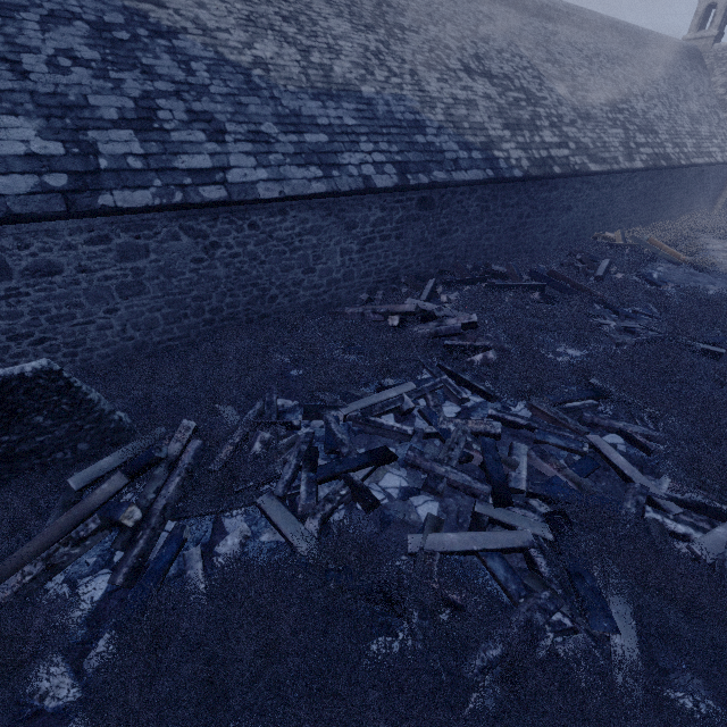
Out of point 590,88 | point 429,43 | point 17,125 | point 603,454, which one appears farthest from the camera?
point 590,88

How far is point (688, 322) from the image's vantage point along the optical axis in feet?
26.7

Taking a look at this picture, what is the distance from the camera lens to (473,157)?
9.79m

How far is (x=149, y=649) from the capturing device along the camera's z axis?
9.53 ft

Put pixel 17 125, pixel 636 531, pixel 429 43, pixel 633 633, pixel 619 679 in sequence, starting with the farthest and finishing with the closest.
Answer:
pixel 429 43 > pixel 17 125 > pixel 636 531 > pixel 633 633 > pixel 619 679

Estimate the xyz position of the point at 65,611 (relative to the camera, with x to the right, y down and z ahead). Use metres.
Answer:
(-2.64, 2.20, 3.22)

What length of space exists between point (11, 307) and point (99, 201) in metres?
2.09

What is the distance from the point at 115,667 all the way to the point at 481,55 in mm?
16625

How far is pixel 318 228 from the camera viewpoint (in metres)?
7.80

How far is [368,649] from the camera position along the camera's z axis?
10.0ft

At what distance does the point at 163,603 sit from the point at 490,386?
17.4ft

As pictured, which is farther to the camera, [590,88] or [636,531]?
[590,88]

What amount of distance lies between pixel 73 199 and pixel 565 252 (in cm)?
1375

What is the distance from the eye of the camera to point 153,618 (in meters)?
3.15

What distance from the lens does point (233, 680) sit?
9.48ft

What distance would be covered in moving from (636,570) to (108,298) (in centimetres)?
806

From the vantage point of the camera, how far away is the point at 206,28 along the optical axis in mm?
7363

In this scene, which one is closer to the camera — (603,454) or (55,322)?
(603,454)

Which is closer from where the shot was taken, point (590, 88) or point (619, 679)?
point (619, 679)

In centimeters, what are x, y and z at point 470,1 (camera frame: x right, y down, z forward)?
(393, -1325, 1331)

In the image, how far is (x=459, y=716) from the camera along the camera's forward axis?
2562mm

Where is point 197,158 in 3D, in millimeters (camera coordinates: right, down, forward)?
(-2917, -3594, 6371)

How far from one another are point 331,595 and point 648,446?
469cm
